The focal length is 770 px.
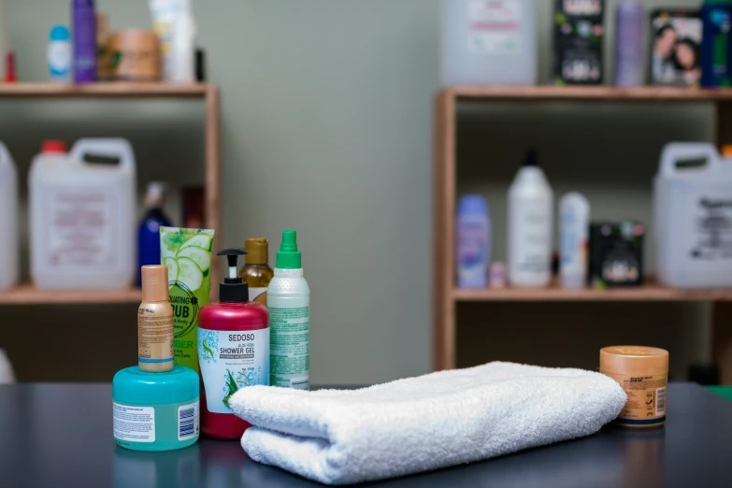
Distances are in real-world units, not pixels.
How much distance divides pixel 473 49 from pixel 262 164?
663mm

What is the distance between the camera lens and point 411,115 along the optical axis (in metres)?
2.16

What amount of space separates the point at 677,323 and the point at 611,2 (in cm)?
93

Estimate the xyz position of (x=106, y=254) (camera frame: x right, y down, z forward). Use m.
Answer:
(-0.63, 0.03, 1.88)

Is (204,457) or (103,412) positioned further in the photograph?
(103,412)

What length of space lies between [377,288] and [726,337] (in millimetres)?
958

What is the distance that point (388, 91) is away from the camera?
7.07 feet

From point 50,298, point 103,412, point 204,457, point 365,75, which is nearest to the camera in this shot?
point 204,457

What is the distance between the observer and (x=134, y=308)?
2.17 m

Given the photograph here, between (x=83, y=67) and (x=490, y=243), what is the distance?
1.14 meters

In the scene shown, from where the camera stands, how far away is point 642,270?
1925mm

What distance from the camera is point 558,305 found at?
221cm

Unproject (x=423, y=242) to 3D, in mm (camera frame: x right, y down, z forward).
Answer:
(161, -4, 2172)

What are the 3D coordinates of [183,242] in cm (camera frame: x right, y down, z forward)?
(-18, 0, 76)

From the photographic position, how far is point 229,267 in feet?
2.44

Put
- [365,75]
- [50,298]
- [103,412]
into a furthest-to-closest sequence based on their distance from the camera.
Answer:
1. [365,75]
2. [50,298]
3. [103,412]

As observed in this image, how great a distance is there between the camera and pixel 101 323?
7.04 feet

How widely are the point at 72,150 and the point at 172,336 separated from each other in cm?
153

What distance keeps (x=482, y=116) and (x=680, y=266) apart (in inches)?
26.3

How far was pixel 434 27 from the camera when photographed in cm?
215

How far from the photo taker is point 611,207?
2.19m

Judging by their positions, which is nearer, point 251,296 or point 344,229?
point 251,296
